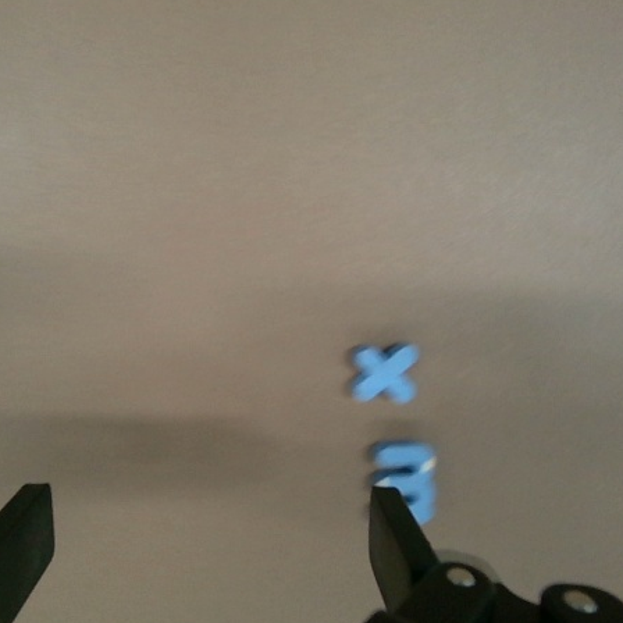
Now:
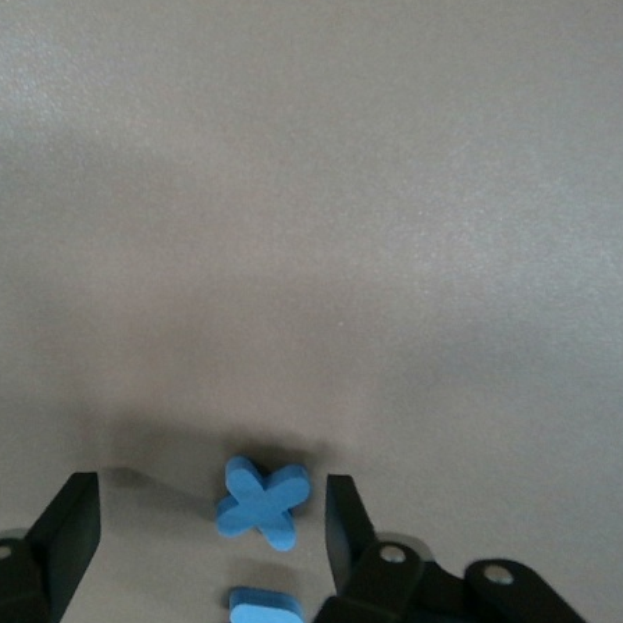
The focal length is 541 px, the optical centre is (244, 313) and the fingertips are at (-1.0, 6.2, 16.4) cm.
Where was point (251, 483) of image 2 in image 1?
[373, 359]
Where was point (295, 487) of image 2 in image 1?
[408, 353]
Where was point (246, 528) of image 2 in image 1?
[377, 392]
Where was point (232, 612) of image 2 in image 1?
[379, 455]
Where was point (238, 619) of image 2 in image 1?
[384, 460]
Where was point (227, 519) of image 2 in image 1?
[363, 388]
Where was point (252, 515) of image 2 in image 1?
[378, 382]
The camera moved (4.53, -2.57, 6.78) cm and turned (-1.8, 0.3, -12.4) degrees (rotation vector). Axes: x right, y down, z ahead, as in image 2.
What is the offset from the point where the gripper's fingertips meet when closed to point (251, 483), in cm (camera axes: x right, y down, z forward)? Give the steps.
Same point in image 1: (373, 359)
Lens distortion: small
With the camera's turn undone = (373, 359) rotated by (1.8, -0.3, 12.4) degrees = (359, 368)
Shift in y = 368 - 483 = -115 px
Pixels from centre = 368 - 313 = 55 px
Depth = (focal length · move down - pixels from centre · move ahead) / shift = (541 · (-2.57) - 55 · 6.78) / (-115) = (-1390.37 - 372.9) / (-115) = -1763.27 / (-115) = 15.3 cm
Right of the camera = (x - centre x) · depth / focal length = (251 - 244) · 15.3 / 541 = 0.2 cm
Down from the camera = (y - centre y) · depth / focal length = (483 - 313) · 15.3 / 541 = 4.8 cm
From the fingertips = (right, down, depth) - fingertips = (0.2, 4.8, 15.3) - (-1.0, 6.2, 16.4) = (1.2, -1.4, -1.1) cm
Between the fingers? maybe
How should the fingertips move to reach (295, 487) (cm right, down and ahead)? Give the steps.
Same point in image 1: (408, 353)
Lens distortion: small
With the camera's turn undone = (408, 353) rotated by (1.8, -0.3, 12.4) degrees = (394, 370)
Shift in y = 370 - 487 = -117 px
Pixels from centre = 370 - 313 = 57 px
Depth = (focal length · move down - pixels from centre · move ahead) / shift = (541 · (-2.57) - 57 · 6.78) / (-117) = (-1390.37 - 386.46) / (-117) = -1776.83 / (-117) = 15.2 cm
Right of the camera = (x - centre x) · depth / focal length = (295 - 244) · 15.2 / 541 = 1.4 cm
Down from the camera = (y - centre y) · depth / focal length = (487 - 313) · 15.2 / 541 = 4.9 cm
From the fingertips = (right, down, depth) - fingertips = (1.4, 4.9, 15.2) - (-1.0, 6.2, 16.4) = (2.4, -1.3, -1.2) cm
Between the fingers? maybe
